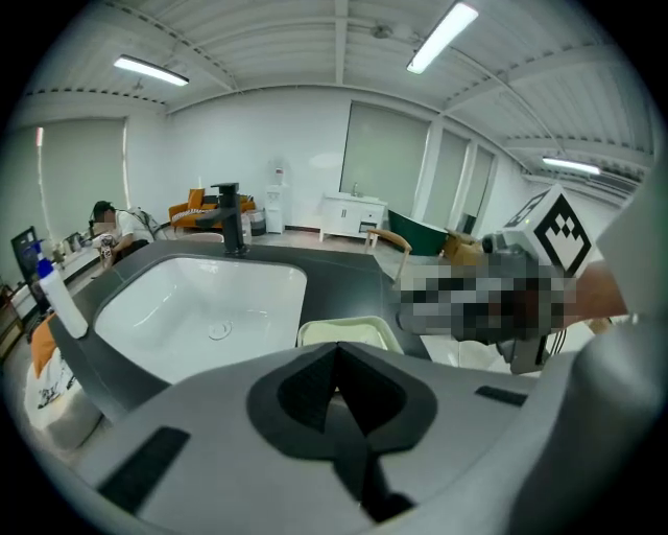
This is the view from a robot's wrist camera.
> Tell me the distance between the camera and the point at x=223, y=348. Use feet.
0.9 feet.
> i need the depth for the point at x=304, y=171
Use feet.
7.9 feet.
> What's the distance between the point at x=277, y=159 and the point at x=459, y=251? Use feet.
11.0 feet.
